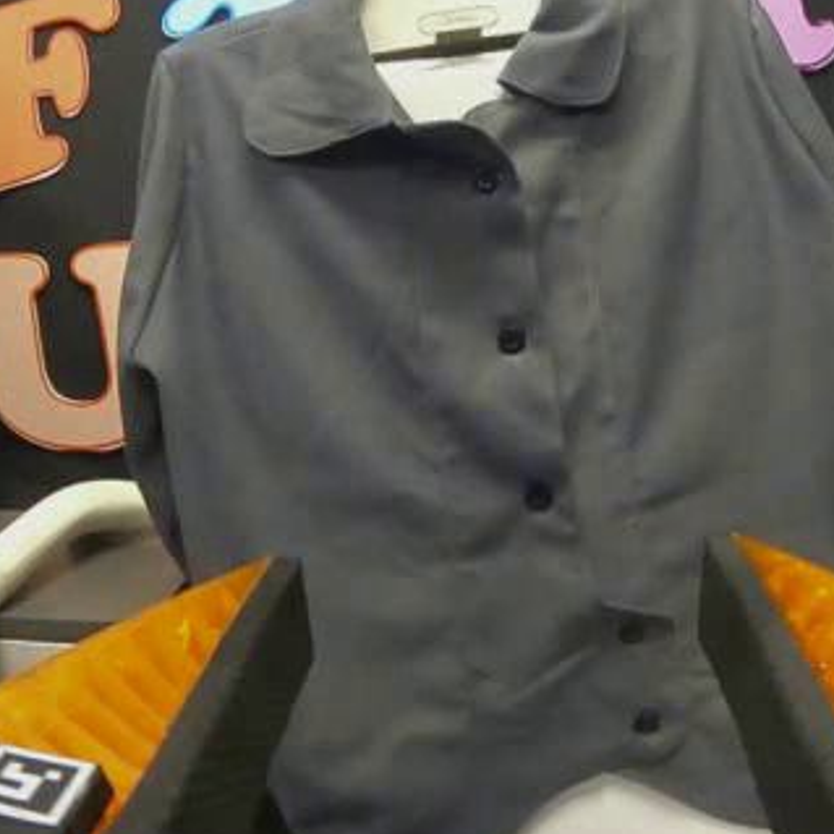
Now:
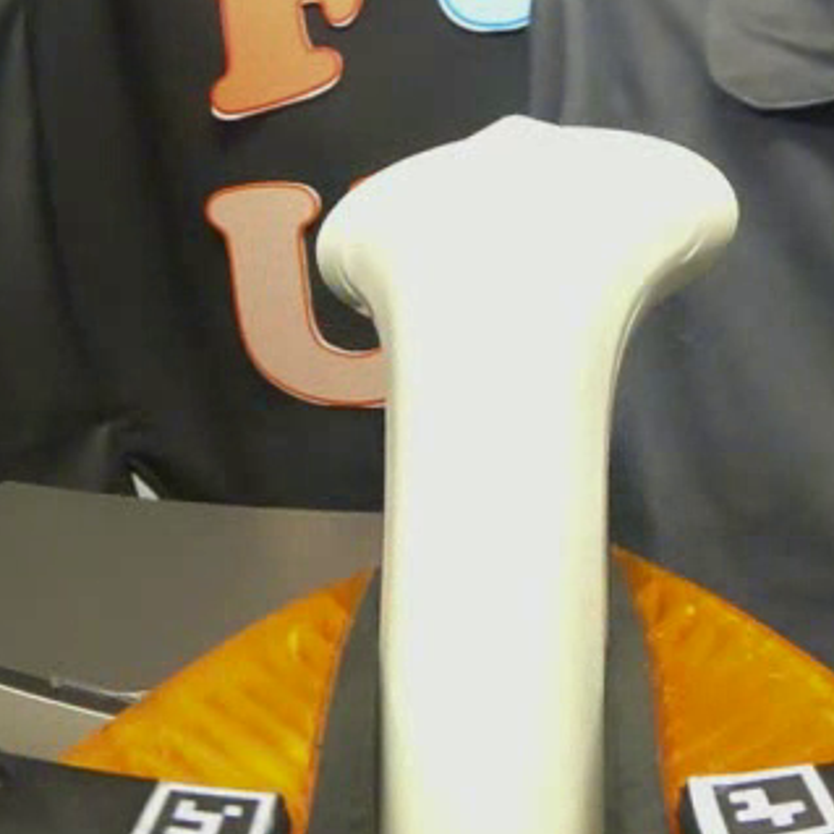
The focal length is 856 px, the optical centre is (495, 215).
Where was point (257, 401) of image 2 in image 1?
[0, 448]
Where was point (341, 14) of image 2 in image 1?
[69, 106]
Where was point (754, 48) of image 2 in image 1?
[273, 115]
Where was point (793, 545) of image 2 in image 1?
[307, 457]
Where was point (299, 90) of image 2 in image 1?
[32, 172]
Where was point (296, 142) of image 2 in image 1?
[29, 218]
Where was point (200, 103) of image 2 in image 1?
out of view
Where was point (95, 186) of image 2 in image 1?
out of view
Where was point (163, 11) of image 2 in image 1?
out of view
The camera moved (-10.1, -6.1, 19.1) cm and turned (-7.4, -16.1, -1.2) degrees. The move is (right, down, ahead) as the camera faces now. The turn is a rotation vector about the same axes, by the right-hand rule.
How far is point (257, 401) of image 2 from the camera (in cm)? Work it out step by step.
Match in image 1: (0, 448)
Lens distortion: too large to triangulate
Depth by eye ≈ 126.2 cm
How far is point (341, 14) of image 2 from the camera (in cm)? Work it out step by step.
Match in image 1: (69, 106)
Lens distortion: too large to triangulate
Depth by eye ≈ 120.4 cm
